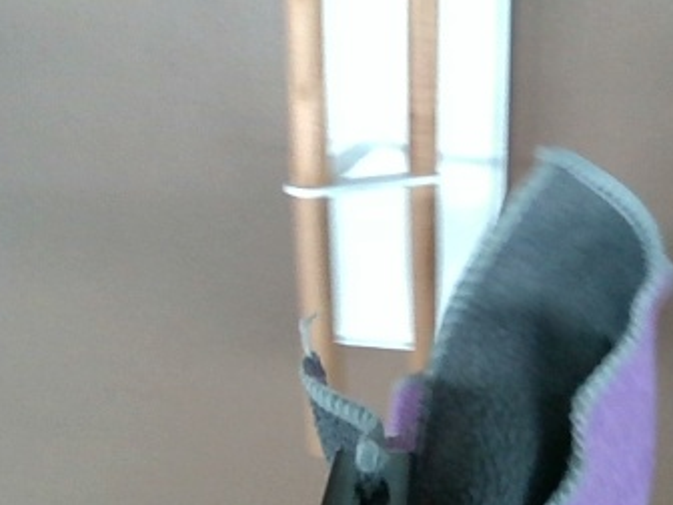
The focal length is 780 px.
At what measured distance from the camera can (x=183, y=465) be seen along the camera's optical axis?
0.536 meters

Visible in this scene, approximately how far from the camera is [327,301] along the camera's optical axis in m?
0.326

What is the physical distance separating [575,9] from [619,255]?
10.06 inches

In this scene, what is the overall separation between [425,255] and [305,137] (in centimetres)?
7.5

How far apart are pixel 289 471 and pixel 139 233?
0.590ft

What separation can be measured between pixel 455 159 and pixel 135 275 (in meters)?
0.218

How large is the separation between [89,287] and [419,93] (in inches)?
11.46

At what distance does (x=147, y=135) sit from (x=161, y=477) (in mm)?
233

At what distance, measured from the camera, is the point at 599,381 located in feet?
0.481

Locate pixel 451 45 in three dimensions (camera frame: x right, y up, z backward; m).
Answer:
(0.061, 0.109, -0.402)

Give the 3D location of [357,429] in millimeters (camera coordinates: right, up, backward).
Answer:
(4, -34, -151)

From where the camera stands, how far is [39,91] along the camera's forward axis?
485mm

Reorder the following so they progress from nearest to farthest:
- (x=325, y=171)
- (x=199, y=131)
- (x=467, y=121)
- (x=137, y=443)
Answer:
(x=325, y=171), (x=467, y=121), (x=199, y=131), (x=137, y=443)

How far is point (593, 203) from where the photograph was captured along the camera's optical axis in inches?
6.53

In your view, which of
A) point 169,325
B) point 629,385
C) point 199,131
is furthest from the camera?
point 169,325

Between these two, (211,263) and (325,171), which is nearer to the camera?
(325,171)

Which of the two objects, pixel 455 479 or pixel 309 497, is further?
pixel 309 497

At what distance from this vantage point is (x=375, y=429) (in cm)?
15.0

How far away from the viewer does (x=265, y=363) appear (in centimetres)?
49.5

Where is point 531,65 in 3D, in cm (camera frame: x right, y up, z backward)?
(10.3, 9.9, -39.7)

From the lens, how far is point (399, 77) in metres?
0.415

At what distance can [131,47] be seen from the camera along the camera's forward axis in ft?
1.509

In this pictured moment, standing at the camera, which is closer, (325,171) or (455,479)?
(455,479)
